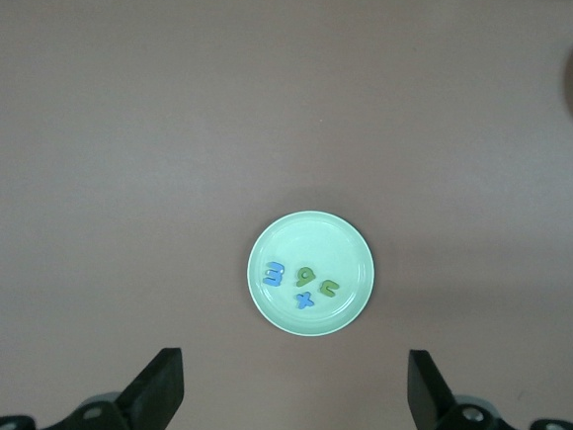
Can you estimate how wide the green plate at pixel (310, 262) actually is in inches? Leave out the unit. 7.9
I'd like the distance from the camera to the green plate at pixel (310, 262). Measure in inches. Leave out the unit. 24.6
